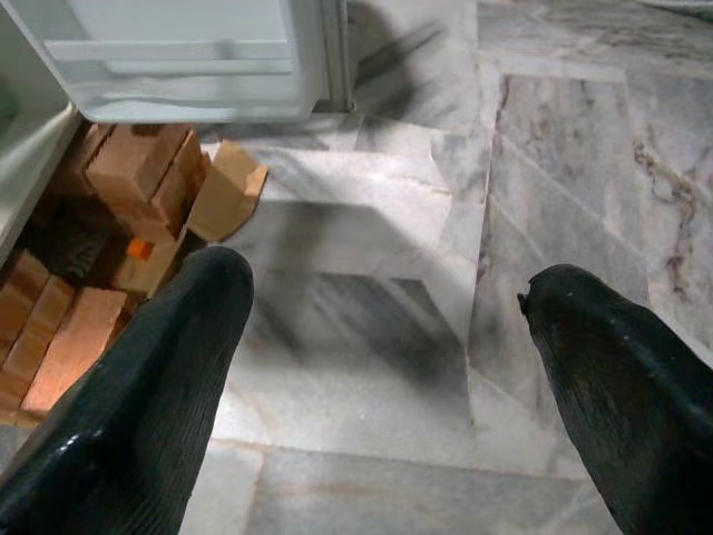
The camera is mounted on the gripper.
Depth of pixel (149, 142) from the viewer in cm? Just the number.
75.2

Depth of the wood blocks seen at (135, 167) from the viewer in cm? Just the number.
72.2

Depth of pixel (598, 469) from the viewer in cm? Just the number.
7.8

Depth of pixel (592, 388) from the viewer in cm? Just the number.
7.8

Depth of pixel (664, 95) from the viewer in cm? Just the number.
104.3

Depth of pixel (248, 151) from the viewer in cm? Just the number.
99.3

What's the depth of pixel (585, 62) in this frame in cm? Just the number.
110.8

